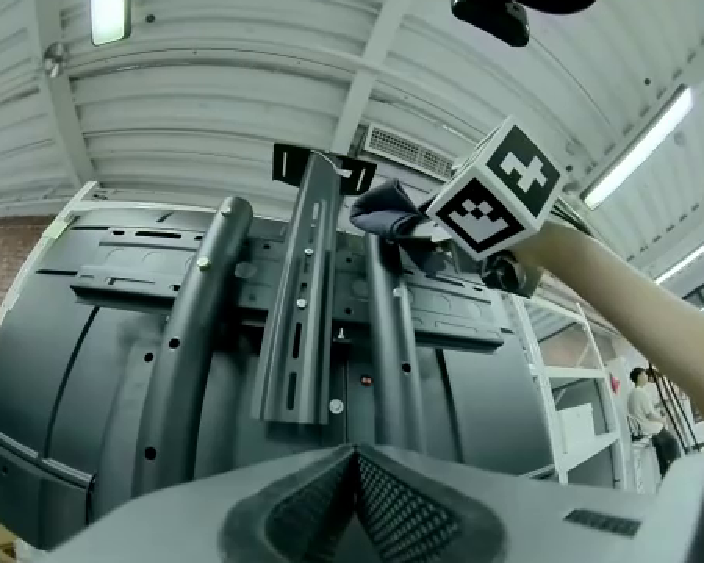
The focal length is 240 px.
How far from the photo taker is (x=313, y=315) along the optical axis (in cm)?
27.2

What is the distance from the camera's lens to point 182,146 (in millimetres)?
1406

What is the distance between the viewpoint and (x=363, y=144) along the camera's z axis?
4.233 ft

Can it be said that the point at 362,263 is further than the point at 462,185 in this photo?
Yes

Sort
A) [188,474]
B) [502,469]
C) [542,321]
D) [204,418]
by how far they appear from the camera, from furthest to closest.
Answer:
[542,321] > [502,469] > [204,418] > [188,474]

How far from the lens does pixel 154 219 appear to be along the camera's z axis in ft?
1.46

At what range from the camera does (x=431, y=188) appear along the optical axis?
1474mm

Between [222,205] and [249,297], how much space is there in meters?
0.13

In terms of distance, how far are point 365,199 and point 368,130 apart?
48.46 inches

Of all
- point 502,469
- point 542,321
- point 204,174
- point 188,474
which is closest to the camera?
point 188,474

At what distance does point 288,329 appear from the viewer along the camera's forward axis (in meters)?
0.25

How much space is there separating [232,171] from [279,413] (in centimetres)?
187.8

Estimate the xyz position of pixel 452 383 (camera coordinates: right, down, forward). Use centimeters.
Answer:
(17.5, 17.0, 36.0)

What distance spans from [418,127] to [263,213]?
126.5cm

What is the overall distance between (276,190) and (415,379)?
6.072 ft

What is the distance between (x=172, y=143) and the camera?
1.37m

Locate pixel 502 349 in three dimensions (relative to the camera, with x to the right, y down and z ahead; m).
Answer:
(0.336, 0.139, 0.456)

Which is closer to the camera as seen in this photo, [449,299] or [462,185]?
[462,185]

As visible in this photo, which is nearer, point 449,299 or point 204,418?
point 204,418

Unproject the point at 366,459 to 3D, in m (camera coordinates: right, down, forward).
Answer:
(0.007, 0.077, 0.085)

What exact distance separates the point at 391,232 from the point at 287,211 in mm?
1757

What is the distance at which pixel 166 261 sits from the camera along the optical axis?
0.27 meters

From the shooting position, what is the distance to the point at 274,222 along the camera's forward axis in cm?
54.3
